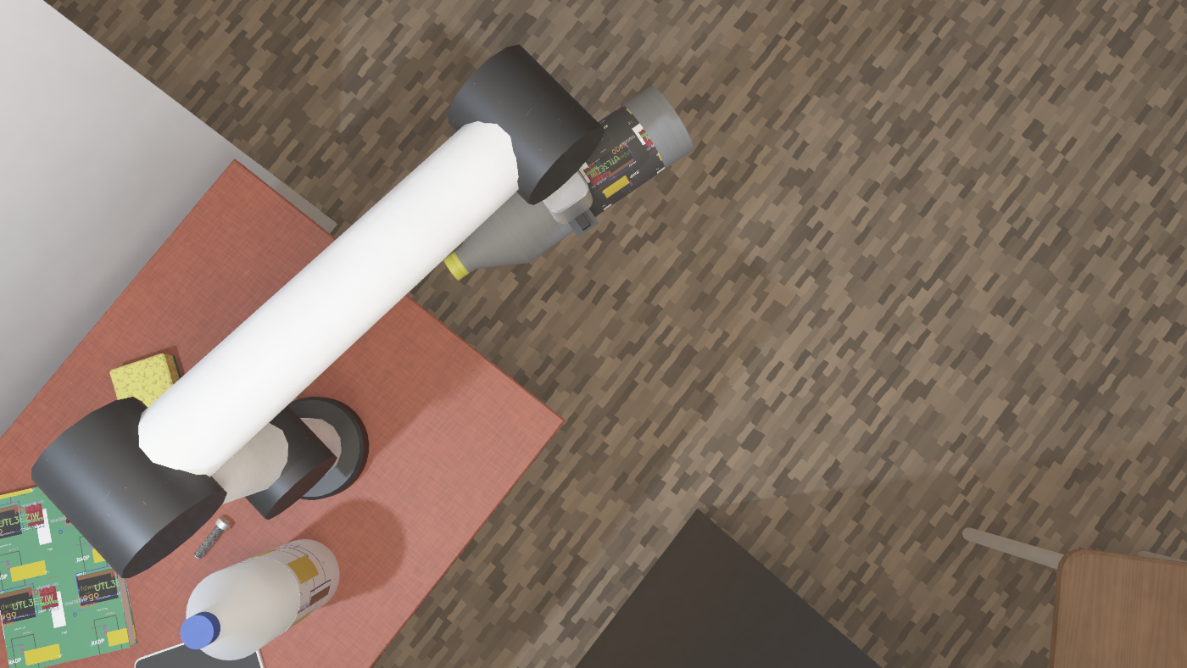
does point (x=349, y=477) exceed 100 inches in distance from the camera
(Y/N) -> N
The bolt located at (x=213, y=537) to the bottle located at (x=608, y=176), how far? A rough figure will do. -> About 25 inches
how far between point (x=431, y=276) and point (x=4, y=422)
A rough figure will do. -> About 35 inches
For this image, is the camera closer to point (x=877, y=526) or not, when compared with the bottle located at (x=608, y=176)? (Y/N) -> N
From the camera's point of view, which is nearer: the bolt located at (x=213, y=537) or point (x=4, y=422)? -> The bolt located at (x=213, y=537)
Could you estimate how far point (x=487, y=79) is from the camera? A rough figure will do. -> About 31 inches
Range to point (x=431, y=276)? A rough figure will do. -> About 83 inches
What distance is point (x=521, y=64) from the camera at? A rough figure will do. -> About 32 inches
